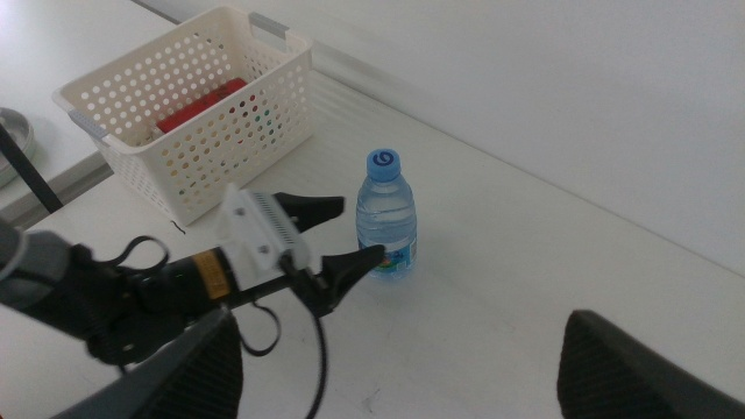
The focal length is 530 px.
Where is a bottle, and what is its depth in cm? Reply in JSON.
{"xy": [387, 211], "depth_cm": 50.2}
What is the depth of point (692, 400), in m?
0.078
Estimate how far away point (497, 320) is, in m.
0.566
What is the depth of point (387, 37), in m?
0.726
